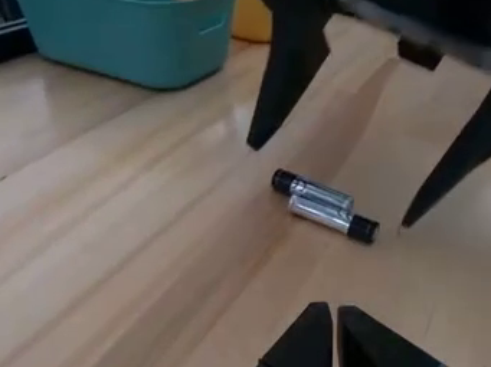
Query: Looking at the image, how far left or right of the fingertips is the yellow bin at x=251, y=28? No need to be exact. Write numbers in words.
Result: two inches to the left
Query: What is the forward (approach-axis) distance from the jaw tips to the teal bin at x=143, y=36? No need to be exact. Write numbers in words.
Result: nine inches
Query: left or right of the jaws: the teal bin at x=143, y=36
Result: left
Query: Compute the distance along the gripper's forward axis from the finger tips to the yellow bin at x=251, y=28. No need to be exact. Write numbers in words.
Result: fourteen inches
